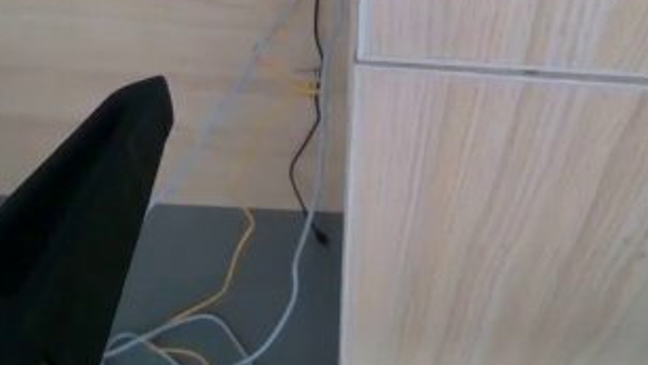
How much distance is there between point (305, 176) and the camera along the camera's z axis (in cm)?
122.6

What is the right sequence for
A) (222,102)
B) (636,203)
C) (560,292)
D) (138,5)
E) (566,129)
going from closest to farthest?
(566,129) → (636,203) → (560,292) → (138,5) → (222,102)

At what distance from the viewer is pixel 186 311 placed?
1188mm

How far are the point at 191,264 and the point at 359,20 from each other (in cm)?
93.5

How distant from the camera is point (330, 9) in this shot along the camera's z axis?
94.2 cm

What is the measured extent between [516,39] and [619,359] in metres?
0.392

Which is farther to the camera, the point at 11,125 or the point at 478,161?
the point at 11,125

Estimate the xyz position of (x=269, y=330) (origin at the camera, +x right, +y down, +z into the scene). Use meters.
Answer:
(-0.083, 0.235, 1.164)

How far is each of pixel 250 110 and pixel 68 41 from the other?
276 millimetres

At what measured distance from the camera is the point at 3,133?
121.7cm

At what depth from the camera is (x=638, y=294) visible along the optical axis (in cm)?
54.1

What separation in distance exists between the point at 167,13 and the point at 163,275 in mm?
455

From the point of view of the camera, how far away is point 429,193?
463mm

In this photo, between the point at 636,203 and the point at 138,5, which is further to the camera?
the point at 138,5

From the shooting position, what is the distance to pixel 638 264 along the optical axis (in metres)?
0.509

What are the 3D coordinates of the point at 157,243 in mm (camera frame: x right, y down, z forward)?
(-281, 105, 1264)

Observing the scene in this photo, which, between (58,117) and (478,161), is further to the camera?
(58,117)

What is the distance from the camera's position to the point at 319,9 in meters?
0.942

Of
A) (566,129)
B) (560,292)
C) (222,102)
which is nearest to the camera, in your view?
(566,129)

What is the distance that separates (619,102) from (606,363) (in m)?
0.334

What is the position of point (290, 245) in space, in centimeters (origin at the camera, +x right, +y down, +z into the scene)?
(-5.4, 11.0, 124.3)

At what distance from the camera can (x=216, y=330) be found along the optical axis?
3.832ft

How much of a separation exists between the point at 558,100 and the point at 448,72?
0.215 ft
